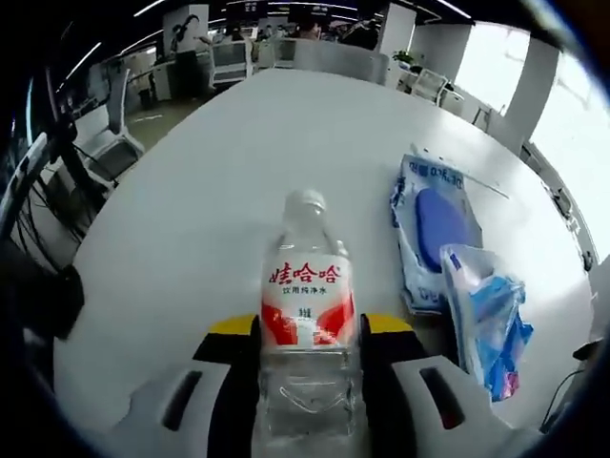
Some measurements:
(1) What's the camera's distance to point column 372, row 228?
A) 190 mm
B) 135 mm
C) 268 mm
Solution: A
(2) How far from the camera would you say point column 142, row 266 is?
A) 136 mm
B) 77 mm
C) 44 mm
D) 238 mm
Solution: A
(3) From this vantage point, how far off is point column 375, row 254?
A) 520 mm
B) 100 mm
C) 301 mm
D) 174 mm
Solution: D
(4) Work out how far point column 324, row 382 is from the camera's viewpoint.
A) 70 mm
B) 26 mm
C) 16 mm
D) 43 mm
Solution: A
